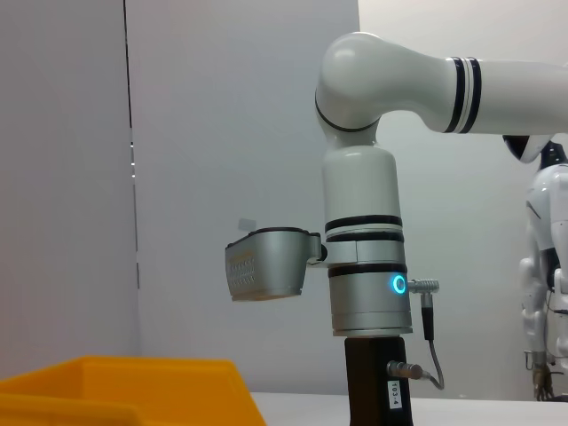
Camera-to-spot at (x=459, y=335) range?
2.40 meters
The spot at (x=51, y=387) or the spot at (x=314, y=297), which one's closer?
the spot at (x=51, y=387)
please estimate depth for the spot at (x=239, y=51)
0.87 meters
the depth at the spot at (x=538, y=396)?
2.21 meters
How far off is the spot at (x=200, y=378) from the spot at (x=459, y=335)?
2.12 meters
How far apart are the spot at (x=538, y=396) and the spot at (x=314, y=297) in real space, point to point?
1.80 meters
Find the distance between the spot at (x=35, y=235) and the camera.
0.65 meters
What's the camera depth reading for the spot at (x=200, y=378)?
0.50 meters
